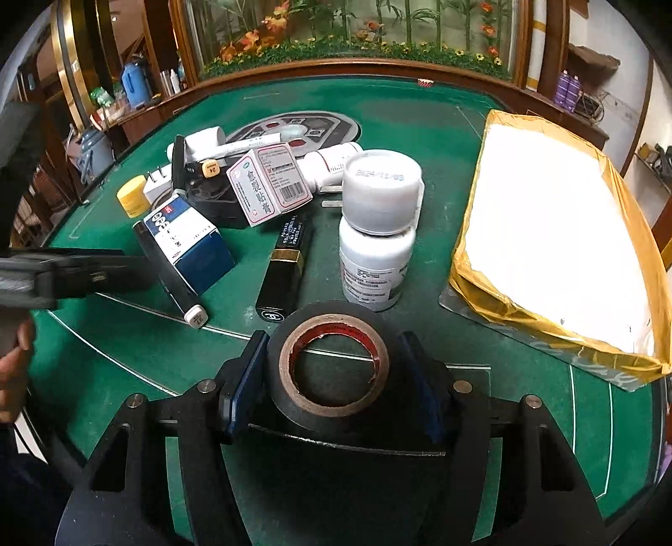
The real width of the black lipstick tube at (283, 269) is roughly 21mm.
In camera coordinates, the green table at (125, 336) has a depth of 138mm.
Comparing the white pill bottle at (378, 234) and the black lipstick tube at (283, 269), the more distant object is the black lipstick tube.
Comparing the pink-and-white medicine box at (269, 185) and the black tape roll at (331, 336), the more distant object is the pink-and-white medicine box.
